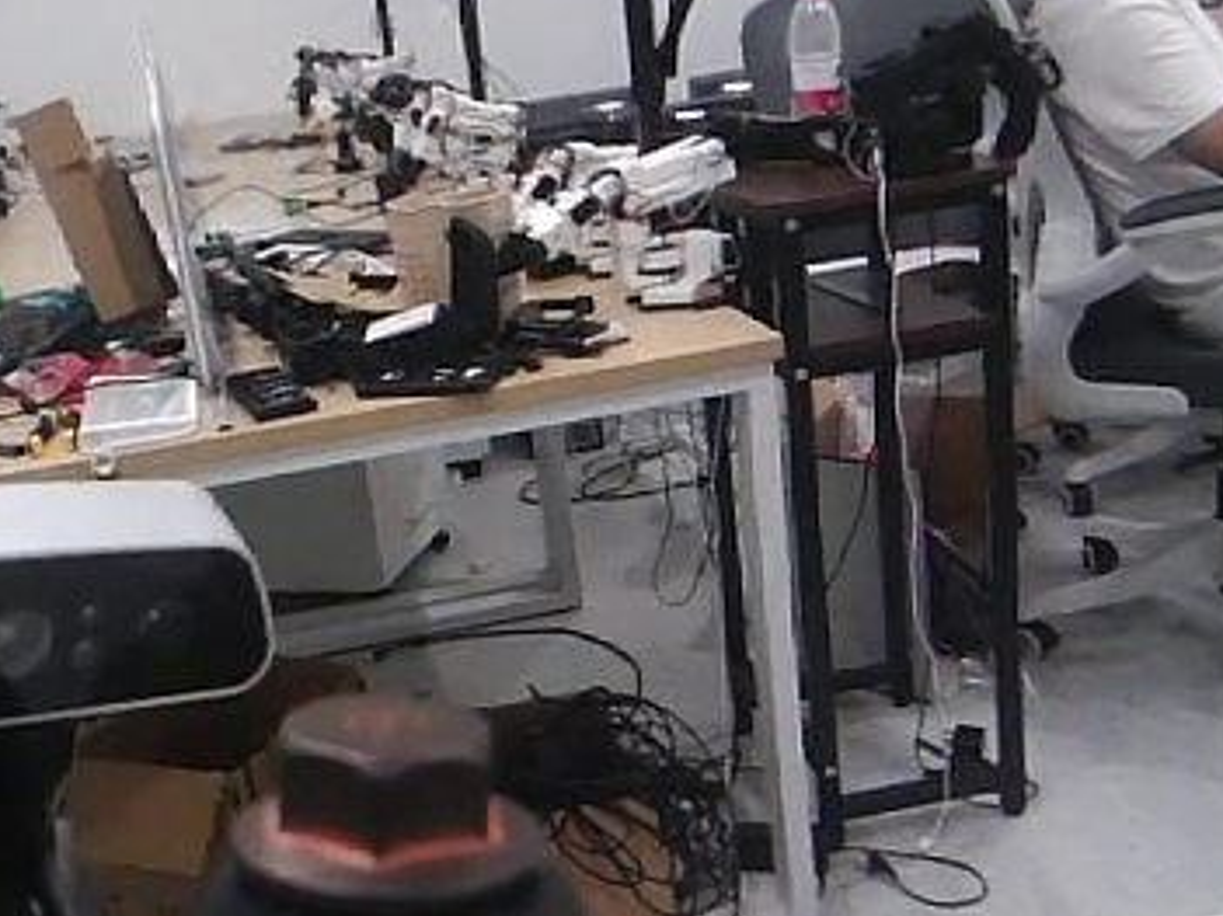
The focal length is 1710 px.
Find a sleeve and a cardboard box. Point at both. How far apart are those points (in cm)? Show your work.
Sleeve: pixel (1148, 78), depth ≈ 212.1 cm
Cardboard box: pixel (102, 217), depth ≈ 213.6 cm
Offset in the image plane ≈ 130.0 cm
Depth offset = 213.6 − 212.1 = 1.5 cm
Distance = √(offset in the image plane² + depth offset²) = √(130.0² + 1.5²) = 130.0 cm
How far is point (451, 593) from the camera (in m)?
3.125
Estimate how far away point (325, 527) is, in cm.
311.5
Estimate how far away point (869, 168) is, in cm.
195.5
